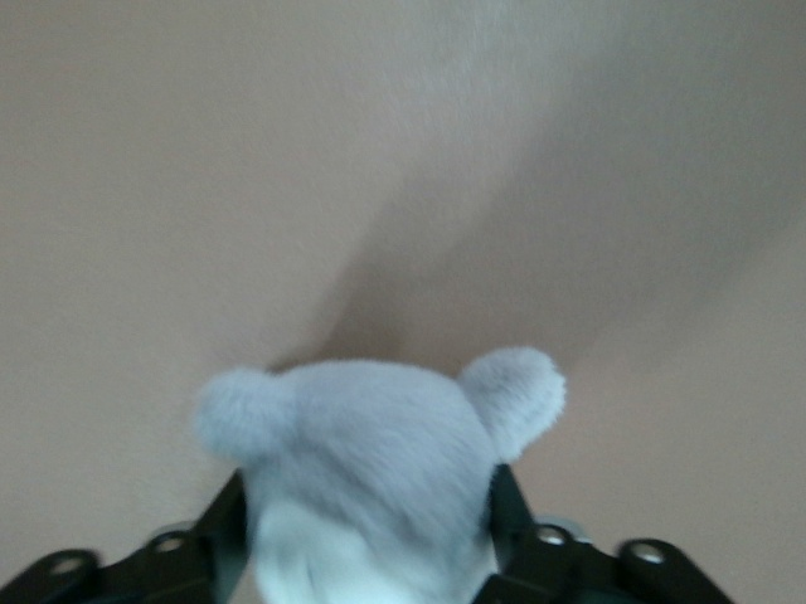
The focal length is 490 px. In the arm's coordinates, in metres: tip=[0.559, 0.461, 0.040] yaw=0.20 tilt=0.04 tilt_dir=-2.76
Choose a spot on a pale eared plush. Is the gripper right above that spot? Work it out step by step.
Pale eared plush: pixel (379, 467)
Spot straight below the gripper: (373, 481)
Gap right in the picture ≈ 0.005 m
Gap up in the picture ≈ 0.020 m
Picture right, in the arm's axes = (cos(yaw), sin(yaw)) = (cos(0.20), sin(0.20)) = (0.980, 0.199)
Picture up, in the arm's axes = (-sin(yaw), cos(yaw)) = (-0.199, 0.980)
Move = gap right × picture right + gap up × picture up = 0.005 × (0.980, 0.199) + 0.020 × (-0.199, 0.980) = (0.001, 0.021) m
New position = tip + move = (0.559, 0.461) + (0.001, 0.021) = (0.560, 0.482) m
Distance to move = √(0.001² + 0.021²) = 0.021 m
Lined up (within 0.02 m)? 0.021 ≥ 0.02, so no
